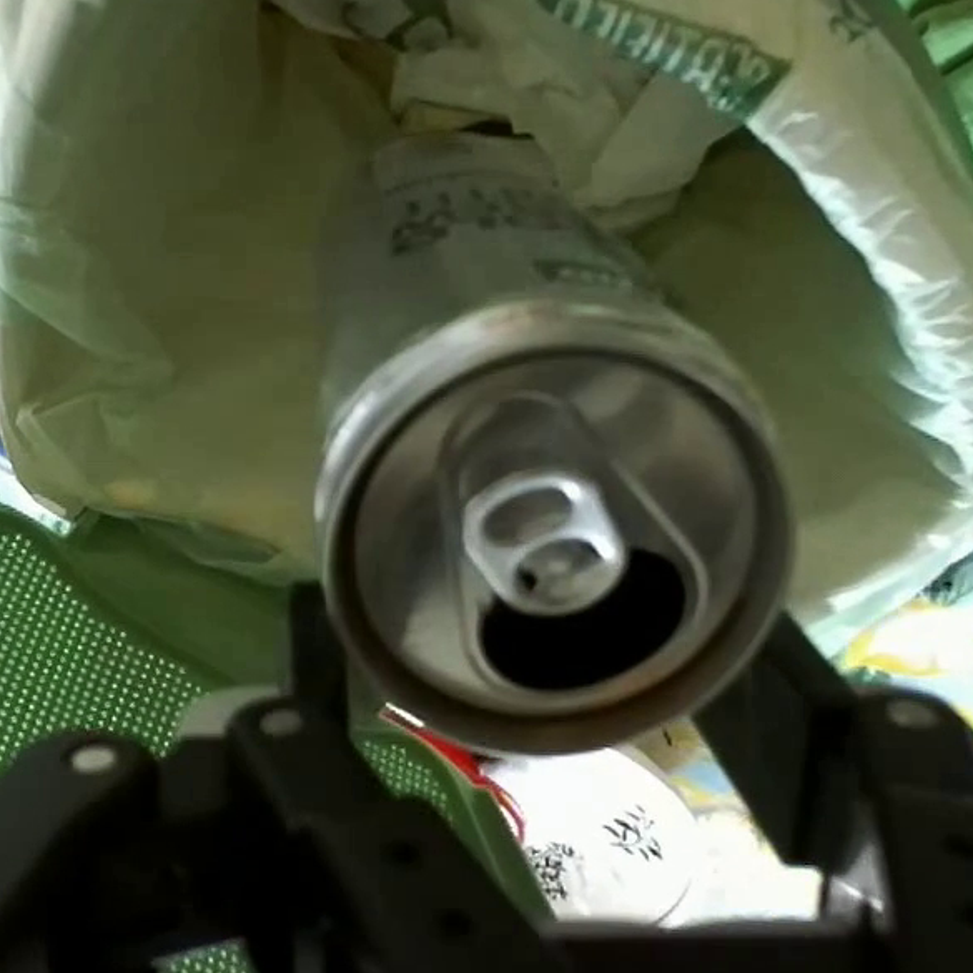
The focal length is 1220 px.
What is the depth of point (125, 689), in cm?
34.1
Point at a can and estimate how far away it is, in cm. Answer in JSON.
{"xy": [554, 526], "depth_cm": 13.4}
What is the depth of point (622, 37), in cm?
25.1
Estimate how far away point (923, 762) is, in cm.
11.5
